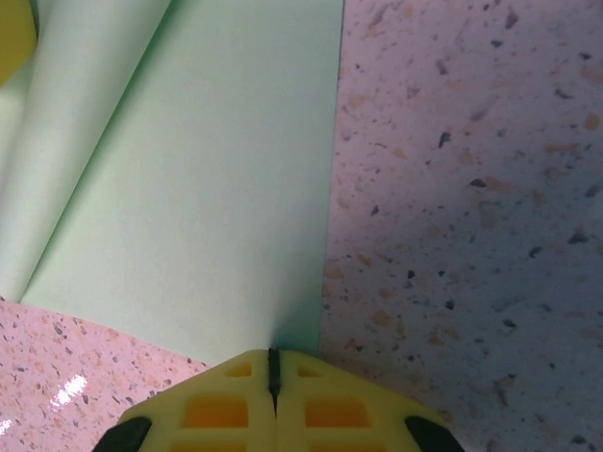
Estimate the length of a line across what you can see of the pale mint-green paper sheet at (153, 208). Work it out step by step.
Physical size ~ 8.1 cm
Edges: (145, 338), (167, 12)
Size in pixels = sqrt((167 - 145)**2 + (338 - 12)**2) = 327 px
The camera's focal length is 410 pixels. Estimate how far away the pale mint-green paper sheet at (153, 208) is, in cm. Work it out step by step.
Distance from the camera = focal length * physical size / size in pixels = 410 * 8.1 / 327 = 10.2 cm
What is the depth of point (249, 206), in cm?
8.6
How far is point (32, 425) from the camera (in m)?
0.154
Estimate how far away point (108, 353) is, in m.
0.122
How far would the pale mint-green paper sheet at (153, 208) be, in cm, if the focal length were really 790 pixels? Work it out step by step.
Distance from the camera = focal length * physical size / size in pixels = 790 * 8.1 / 327 = 19.6 cm
